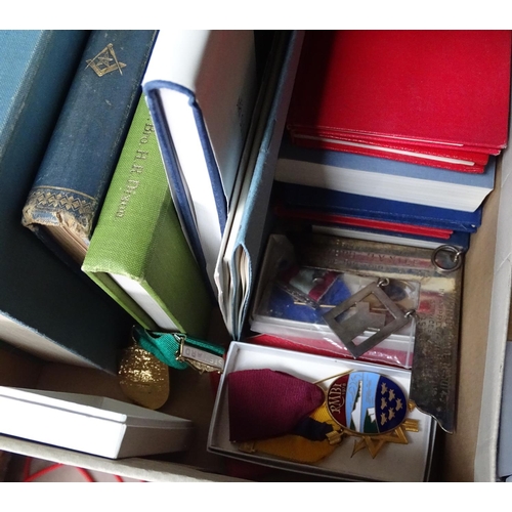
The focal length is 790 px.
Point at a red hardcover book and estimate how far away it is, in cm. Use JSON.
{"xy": [393, 154], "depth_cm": 37.7}
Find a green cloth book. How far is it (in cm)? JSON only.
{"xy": [145, 242], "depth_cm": 33.7}
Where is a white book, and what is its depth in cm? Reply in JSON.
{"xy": [202, 124], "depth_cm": 28.7}
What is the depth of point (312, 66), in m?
0.382
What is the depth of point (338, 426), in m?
0.411
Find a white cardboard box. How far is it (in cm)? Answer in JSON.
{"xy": [341, 457], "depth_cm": 40.9}
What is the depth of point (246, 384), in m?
0.418
